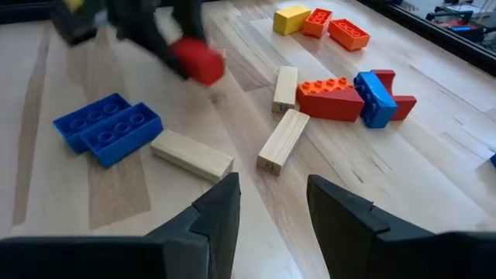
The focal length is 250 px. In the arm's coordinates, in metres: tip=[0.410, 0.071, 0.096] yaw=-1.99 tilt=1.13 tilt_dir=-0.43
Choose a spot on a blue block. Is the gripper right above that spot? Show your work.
Blue block: pixel (73, 123)
Where the gripper would land: (265, 261)
Error right in the image ≈ -0.179 m
Error up in the image ≈ 0.110 m
Image right, in the arm's axes = (cos(yaw), sin(yaw)) = (cos(-1.99), sin(-1.99)) = (-0.407, -0.913)
Image up, in the arm's axes = (-sin(yaw), cos(yaw)) = (0.913, -0.407)
Move = error right × image right + error up × image up = -0.179 × (-0.407, -0.913) + 0.110 × (0.913, -0.407) = (0.173, 0.119) m
Goal = tip + move = (0.410, 0.071) + (0.173, 0.119) = (0.583, 0.190) m
Distance to move = √(0.173² + 0.119²) = 0.210 m
Lined up (within 0.02 m)? 0.210 ≥ 0.02, so no
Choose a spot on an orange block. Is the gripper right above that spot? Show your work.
Orange block: pixel (349, 35)
Where the gripper would land: (265, 261)
Error right in the image ≈ 0.137 m
Error up in the image ≈ 0.319 m
Image right, in the arm's axes = (cos(yaw), sin(yaw)) = (cos(-1.99), sin(-1.99)) = (-0.407, -0.913)
Image up, in the arm's axes = (-sin(yaw), cos(yaw)) = (0.913, -0.407)
Move = error right × image right + error up × image up = 0.137 × (-0.407, -0.913) + 0.319 × (0.913, -0.407) = (0.235, -0.255) m
Goal = tip + move = (0.410, 0.071) + (0.235, -0.255) = (0.645, -0.184) m
Distance to move = √(0.235² + (-0.255)²) = 0.347 m
Lined up (within 0.02 m)? 0.347 ≥ 0.02, so no
